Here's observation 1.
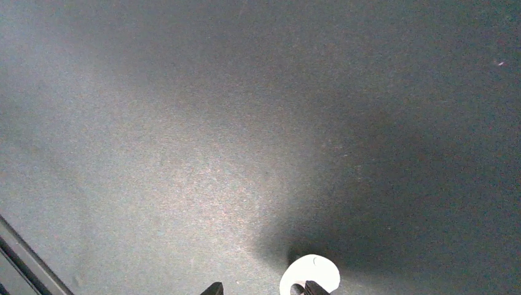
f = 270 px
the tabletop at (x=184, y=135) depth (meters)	0.141
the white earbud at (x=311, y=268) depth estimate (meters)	0.114
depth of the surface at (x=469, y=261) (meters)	0.102
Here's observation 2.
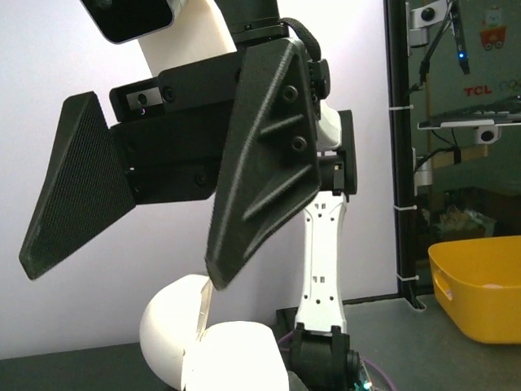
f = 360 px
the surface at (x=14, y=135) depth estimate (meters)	0.675
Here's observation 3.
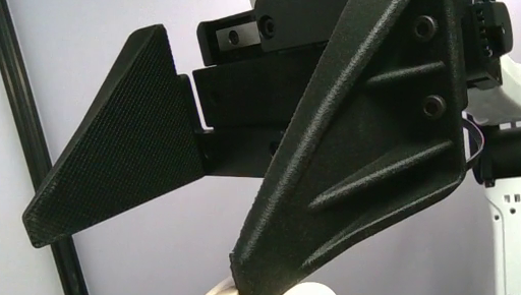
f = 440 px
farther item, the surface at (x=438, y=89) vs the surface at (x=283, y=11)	surface at (x=283, y=11)
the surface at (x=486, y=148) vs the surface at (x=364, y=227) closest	surface at (x=364, y=227)
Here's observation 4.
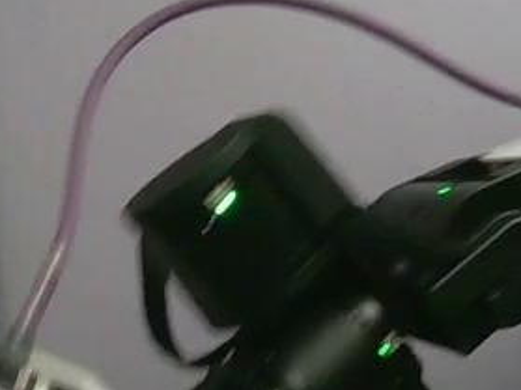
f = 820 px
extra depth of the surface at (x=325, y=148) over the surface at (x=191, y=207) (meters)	0.519
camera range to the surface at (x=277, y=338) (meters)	0.294
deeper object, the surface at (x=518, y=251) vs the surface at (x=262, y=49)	surface at (x=262, y=49)
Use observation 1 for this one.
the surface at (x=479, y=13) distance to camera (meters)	0.099
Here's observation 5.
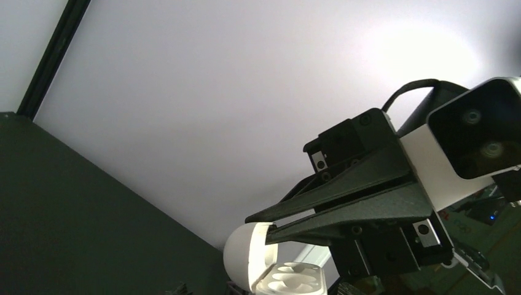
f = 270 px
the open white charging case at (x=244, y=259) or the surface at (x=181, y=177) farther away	surface at (x=181, y=177)
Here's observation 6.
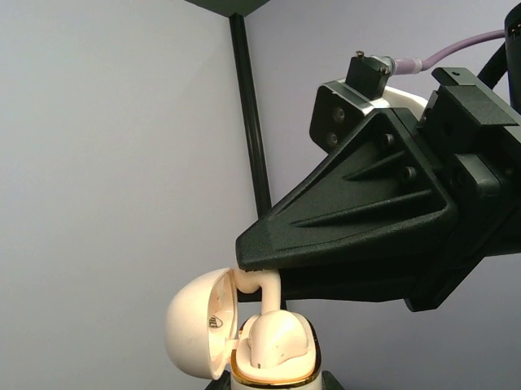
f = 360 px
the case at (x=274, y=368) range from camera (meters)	0.077
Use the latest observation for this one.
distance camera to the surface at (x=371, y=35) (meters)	0.673
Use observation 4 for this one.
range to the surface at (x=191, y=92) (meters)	0.840
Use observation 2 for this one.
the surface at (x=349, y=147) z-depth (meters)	0.516
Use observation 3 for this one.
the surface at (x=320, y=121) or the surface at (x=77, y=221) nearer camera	surface at (x=320, y=121)
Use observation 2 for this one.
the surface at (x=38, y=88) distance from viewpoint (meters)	0.660
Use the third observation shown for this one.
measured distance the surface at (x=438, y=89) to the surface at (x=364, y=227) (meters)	0.043
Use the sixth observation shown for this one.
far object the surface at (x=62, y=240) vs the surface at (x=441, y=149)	surface at (x=62, y=240)
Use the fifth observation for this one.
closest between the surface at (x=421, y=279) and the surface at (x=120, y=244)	surface at (x=120, y=244)
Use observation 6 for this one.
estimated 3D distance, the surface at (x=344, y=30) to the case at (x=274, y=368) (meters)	0.757
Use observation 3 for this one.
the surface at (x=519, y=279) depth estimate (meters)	0.391
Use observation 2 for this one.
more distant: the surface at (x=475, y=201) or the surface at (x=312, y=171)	surface at (x=475, y=201)
